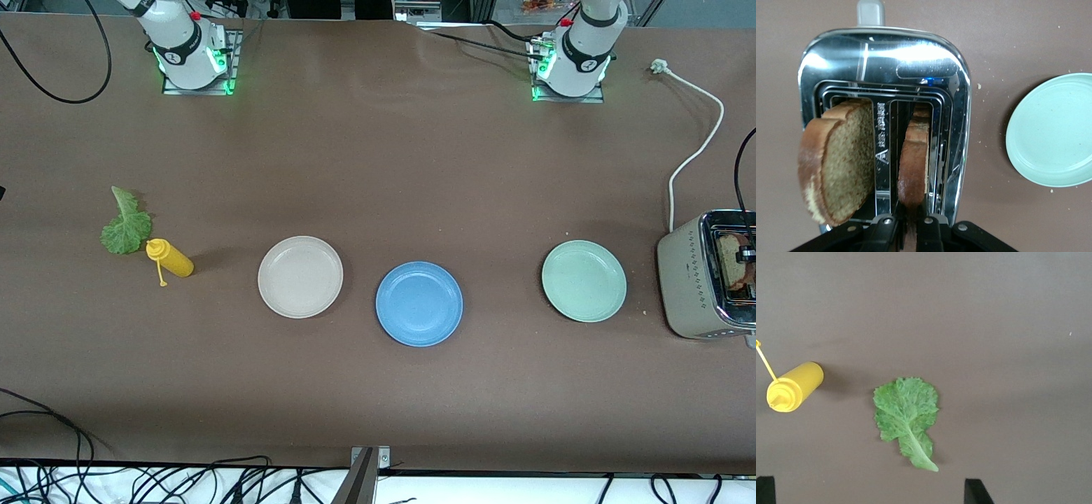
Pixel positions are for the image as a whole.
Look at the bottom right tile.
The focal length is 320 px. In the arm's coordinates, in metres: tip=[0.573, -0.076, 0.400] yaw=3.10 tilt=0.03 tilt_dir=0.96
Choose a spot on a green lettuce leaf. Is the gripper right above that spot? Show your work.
Green lettuce leaf: pixel (907, 413)
Spot straight below the gripper: (889, 369)
Gap right in the image ≈ 0.029 m
Gap up in the image ≈ -0.072 m
Image right, in the arm's axes = (cos(yaw), sin(yaw)) = (cos(3.10), sin(3.10)) = (-0.999, 0.042)
Image up, in the arm's axes = (-sin(yaw), cos(yaw)) = (-0.042, -0.999)
Move = gap right × image right + gap up × image up = 0.029 × (-0.999, 0.042) + (-0.072) × (-0.042, -0.999) = (-0.026, 0.073) m
Goal = tip + move = (0.573, -0.076) + (-0.026, 0.073) = (0.547, -0.003) m
Distance to move = √((-0.026)² + 0.073²) = 0.077 m
Lined up (within 0.02 m)? 0.077 ≥ 0.02, so no
